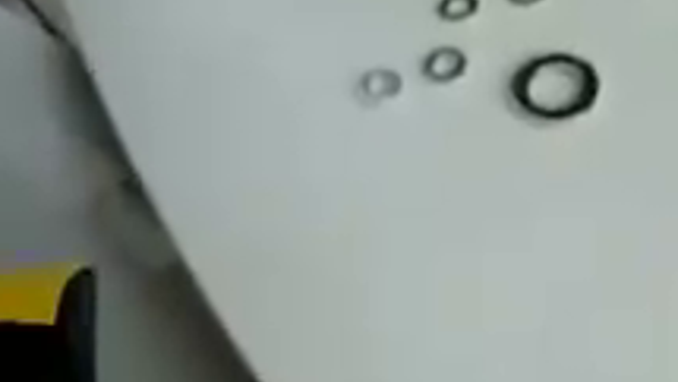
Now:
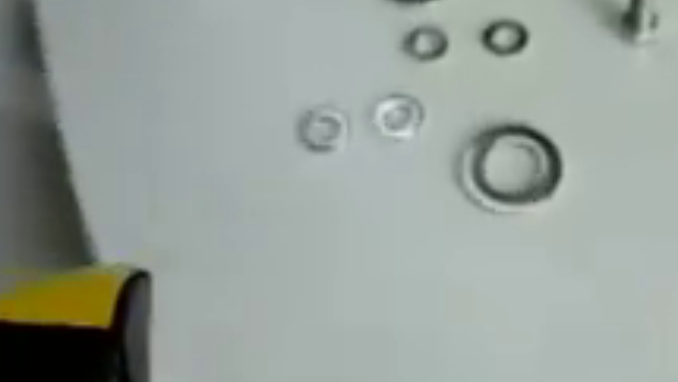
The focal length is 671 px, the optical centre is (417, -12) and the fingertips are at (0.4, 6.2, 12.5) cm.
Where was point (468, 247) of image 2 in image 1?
[521, 162]
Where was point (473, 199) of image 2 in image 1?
[522, 119]
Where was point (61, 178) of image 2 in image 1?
[126, 181]
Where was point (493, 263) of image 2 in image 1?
[546, 174]
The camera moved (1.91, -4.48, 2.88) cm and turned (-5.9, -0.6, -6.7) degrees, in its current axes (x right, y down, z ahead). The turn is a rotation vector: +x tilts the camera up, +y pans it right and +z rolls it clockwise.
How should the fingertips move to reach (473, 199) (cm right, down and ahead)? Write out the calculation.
Same point in image 1: (522, 119)
Lens distortion: small
Corrected for the turn = (522, 119) rotated by (5.9, 0.6, 6.7) degrees = (516, 60)
Shift in y = 60 - 199 = -139 px
Pixels from centre = 60 - (-12) = 72 px
Depth = (focal length × move down - pixels from centre × move ahead) / shift = (671 × (-4.48) - 72 × 2.88) / (-139) = (-3006.08 - 207.36) / (-139) = -3213.44 / (-139) = 23.1 cm
Right of the camera ≈ 2.0 cm
Down from the camera ≈ 7.6 cm
Offset = (right, down, depth) - fingertips = (2.0, 7.6, 23.1) - (0.4, 6.2, 12.5) = (1.6, 1.4, 10.6) cm
Between the fingers? no
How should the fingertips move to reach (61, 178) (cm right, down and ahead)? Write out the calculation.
Same point in image 1: (126, 181)
Lens distortion: too large to triangulate
Estimated depth ≈ 28.3 cm
Right of the camera ≈ -17.2 cm
Down from the camera ≈ 9.2 cm
Offset = (right, down, depth) - fingertips = (-17.2, 9.2, 28.3) - (0.4, 6.2, 12.5) = (-17.6, 3.0, 15.8) cm
Between the fingers? no
